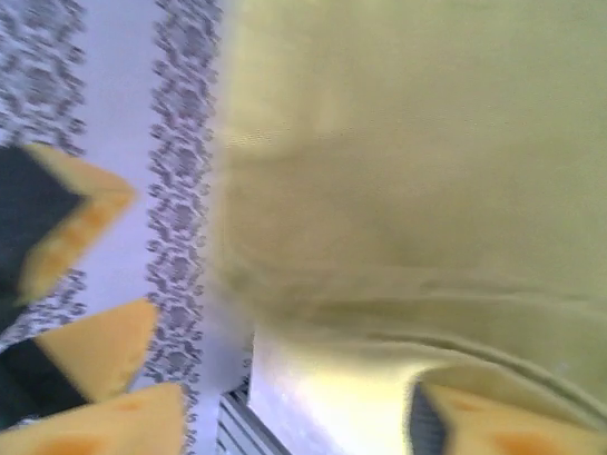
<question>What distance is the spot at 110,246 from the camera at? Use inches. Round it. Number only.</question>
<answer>17</answer>
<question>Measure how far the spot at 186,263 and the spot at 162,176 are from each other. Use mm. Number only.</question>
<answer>103</answer>
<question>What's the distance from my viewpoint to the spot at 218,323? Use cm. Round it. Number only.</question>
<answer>54</answer>
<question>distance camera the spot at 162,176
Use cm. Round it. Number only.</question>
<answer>45</answer>
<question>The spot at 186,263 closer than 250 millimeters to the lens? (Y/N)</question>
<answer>N</answer>
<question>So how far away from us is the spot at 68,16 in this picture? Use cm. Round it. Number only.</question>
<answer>37</answer>
